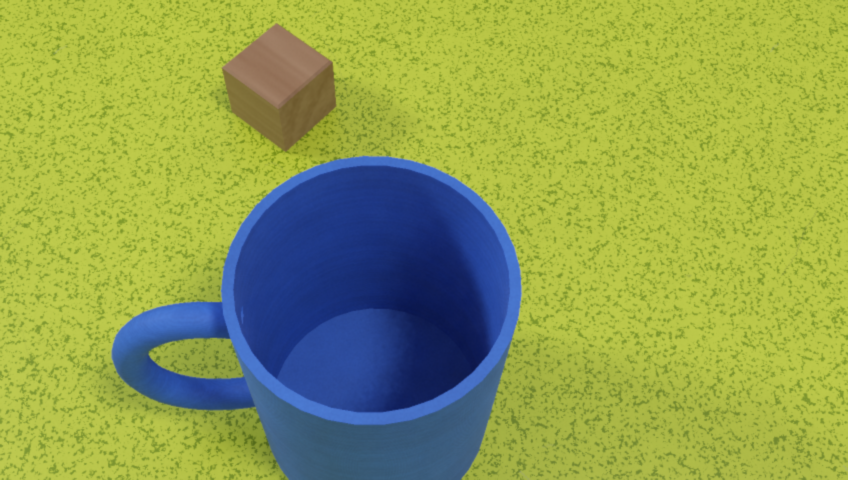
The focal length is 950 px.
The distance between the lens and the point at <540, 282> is 35 centimeters.
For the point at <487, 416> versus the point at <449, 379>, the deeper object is the point at <449, 379>.
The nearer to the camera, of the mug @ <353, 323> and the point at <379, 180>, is the point at <379, 180>.
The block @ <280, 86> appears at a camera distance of 35 centimeters.
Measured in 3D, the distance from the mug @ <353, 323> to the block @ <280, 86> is 9 centimeters.
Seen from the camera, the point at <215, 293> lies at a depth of 34 centimeters.
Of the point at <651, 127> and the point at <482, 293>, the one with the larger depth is the point at <651, 127>.
